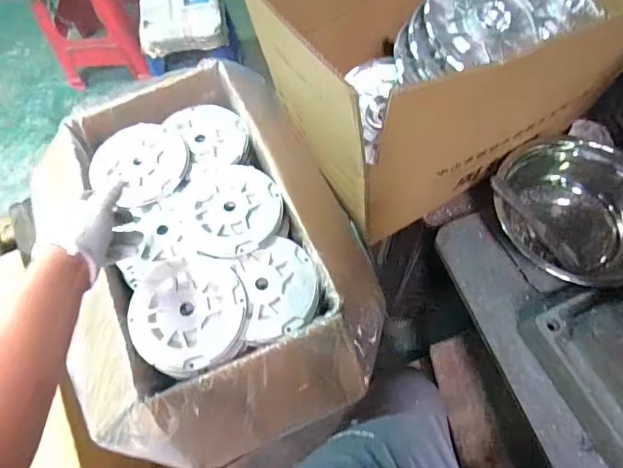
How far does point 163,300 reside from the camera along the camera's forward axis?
21.16 inches

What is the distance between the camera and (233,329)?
1.738 ft

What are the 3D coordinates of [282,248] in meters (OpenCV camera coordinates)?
(-0.038, 0.019, 0.579)

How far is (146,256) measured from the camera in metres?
0.57

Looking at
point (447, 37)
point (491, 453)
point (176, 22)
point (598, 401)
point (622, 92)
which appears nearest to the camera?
point (447, 37)

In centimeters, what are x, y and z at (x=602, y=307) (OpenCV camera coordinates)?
(36.5, 9.2, 55.5)

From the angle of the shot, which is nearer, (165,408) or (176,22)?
(165,408)

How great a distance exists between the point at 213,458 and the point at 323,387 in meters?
0.15

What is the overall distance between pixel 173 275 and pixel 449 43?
41.5 centimetres

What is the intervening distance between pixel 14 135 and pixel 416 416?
1.73 metres

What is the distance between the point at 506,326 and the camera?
60.6cm

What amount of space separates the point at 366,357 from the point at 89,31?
183.4cm

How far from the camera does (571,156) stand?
24.08 inches

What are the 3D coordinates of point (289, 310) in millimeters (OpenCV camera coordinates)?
(-27, 94, 544)

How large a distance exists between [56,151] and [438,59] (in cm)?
55.2

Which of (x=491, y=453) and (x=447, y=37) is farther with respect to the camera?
(x=491, y=453)

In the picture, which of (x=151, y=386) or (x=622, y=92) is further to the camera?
(x=622, y=92)

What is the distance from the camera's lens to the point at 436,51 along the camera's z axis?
0.48 m

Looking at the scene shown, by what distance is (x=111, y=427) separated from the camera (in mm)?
507

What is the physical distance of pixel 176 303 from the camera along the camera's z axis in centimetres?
53.5

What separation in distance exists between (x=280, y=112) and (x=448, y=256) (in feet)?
1.14

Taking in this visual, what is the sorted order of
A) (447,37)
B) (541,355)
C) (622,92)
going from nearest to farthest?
(447,37)
(541,355)
(622,92)

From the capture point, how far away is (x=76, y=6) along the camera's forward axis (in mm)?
1715
